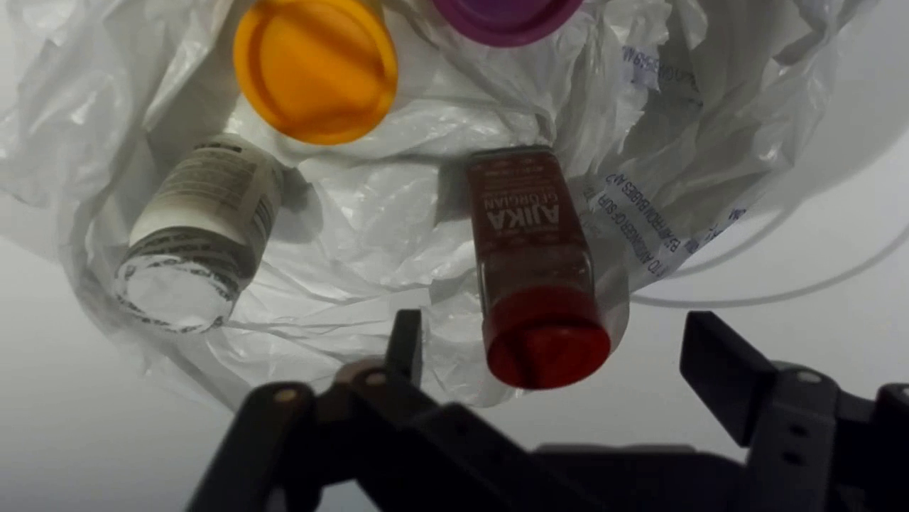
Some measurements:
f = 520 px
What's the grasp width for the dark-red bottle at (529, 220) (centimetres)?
about 4.3 cm
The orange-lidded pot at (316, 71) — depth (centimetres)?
about 16.7 cm
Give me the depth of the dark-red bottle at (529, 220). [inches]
about 8.0 in
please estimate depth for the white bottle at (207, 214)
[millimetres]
about 190 mm
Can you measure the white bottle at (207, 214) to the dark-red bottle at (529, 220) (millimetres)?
about 120 mm
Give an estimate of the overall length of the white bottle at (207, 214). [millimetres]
about 86 mm
